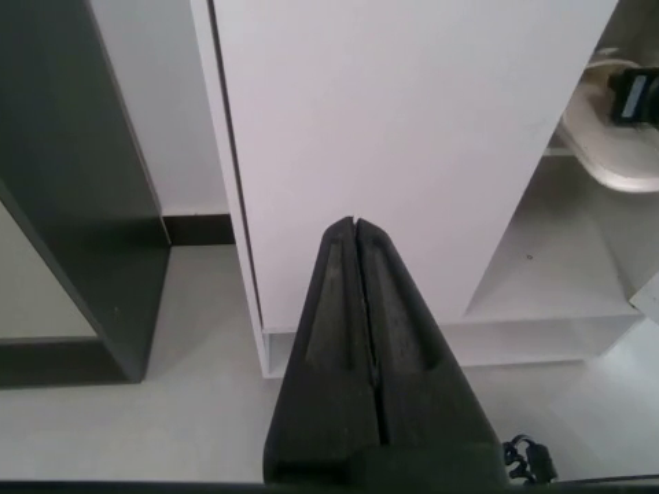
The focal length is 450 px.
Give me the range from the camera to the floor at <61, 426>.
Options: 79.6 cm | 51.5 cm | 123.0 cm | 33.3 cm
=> 51.5 cm
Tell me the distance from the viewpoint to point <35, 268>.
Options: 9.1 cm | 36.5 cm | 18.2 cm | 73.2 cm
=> 36.5 cm
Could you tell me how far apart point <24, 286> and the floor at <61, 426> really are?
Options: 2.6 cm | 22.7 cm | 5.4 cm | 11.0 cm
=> 22.7 cm
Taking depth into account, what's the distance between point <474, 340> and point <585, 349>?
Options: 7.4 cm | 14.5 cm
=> 14.5 cm
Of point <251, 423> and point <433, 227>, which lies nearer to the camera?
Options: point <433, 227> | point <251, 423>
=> point <433, 227>
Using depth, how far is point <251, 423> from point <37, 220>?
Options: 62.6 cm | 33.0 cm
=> 33.0 cm
